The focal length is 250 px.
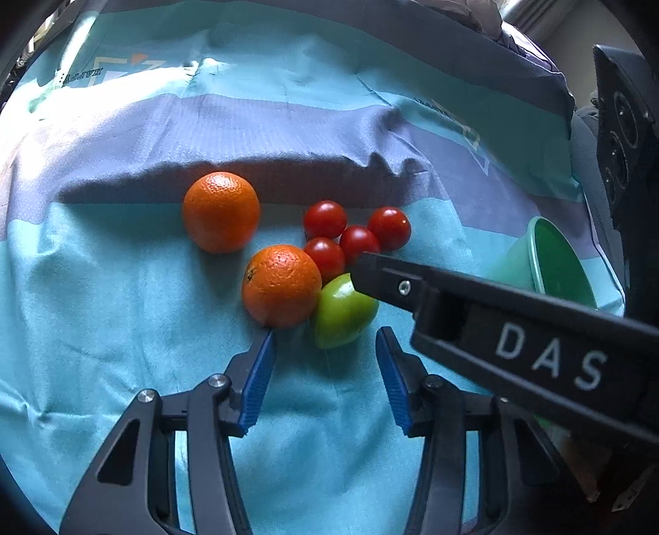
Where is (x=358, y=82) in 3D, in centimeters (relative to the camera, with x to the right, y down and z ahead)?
(4.2, -27.7, 29.7)

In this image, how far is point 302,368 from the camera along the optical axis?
130 mm

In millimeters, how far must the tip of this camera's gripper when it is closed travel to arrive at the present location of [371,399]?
48

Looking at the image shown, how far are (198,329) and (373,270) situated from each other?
9.6 centimetres

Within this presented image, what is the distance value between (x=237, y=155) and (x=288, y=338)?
0.114 m

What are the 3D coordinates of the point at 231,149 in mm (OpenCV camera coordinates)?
(-65, -79, 143)

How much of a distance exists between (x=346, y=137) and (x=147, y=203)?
6.33 inches

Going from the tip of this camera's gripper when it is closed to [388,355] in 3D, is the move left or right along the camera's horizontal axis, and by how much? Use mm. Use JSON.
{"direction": "right", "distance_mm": 23}

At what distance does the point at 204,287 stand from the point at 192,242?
0.030 meters

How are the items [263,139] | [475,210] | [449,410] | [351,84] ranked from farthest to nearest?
1. [351,84]
2. [475,210]
3. [263,139]
4. [449,410]

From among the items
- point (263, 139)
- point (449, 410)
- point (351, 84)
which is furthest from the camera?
point (351, 84)

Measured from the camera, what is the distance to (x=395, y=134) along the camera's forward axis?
0.241m

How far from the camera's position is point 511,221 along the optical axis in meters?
0.294

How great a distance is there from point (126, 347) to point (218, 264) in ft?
0.246

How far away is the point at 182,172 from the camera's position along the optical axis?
12.3 cm

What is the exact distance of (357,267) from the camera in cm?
10.9

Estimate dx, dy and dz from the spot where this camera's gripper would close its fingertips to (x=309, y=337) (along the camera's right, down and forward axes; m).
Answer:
(-0.012, 0.004, 0.009)

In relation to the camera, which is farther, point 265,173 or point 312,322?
point 265,173

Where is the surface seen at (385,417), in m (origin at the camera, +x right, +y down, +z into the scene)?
(0.033, 0.089, 0.130)

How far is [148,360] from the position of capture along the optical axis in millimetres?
102

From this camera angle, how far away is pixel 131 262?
0.117m

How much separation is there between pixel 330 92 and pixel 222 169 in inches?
8.39

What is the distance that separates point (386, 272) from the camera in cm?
9.0

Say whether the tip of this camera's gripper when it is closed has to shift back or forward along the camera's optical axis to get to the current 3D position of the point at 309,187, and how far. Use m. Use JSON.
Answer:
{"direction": "forward", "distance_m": 0.034}

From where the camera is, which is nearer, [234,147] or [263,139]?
[234,147]

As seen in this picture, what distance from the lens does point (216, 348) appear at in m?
0.119

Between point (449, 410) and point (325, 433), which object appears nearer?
point (449, 410)
